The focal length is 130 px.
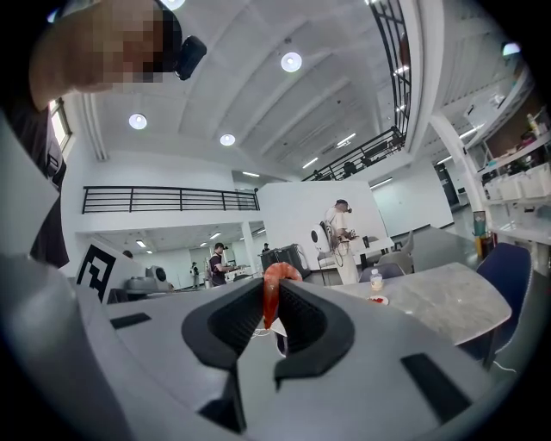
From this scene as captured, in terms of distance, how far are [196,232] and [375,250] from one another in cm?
531.6

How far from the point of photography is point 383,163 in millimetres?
3314

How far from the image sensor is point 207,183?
14.704 ft

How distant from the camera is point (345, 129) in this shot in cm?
543.7

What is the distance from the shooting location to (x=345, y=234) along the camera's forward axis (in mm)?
1684

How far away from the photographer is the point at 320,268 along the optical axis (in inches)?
120.14

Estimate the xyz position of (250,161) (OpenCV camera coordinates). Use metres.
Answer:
(-1.128, -2.772, 6.024)

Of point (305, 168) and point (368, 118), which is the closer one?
point (368, 118)

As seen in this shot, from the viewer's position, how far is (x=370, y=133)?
5430 millimetres

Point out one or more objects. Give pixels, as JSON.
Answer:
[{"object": "orange shrimp", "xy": [270, 295]}]

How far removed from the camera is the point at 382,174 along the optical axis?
3.383 metres

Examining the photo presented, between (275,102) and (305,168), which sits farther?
(305,168)

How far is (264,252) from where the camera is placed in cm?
443.3

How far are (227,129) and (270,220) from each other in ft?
13.735

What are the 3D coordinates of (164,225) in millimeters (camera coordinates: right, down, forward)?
(-3156, 211, 3110)

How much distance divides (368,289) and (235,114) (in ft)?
19.468

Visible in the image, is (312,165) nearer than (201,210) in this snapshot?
No

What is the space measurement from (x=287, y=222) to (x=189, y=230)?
3.440 m
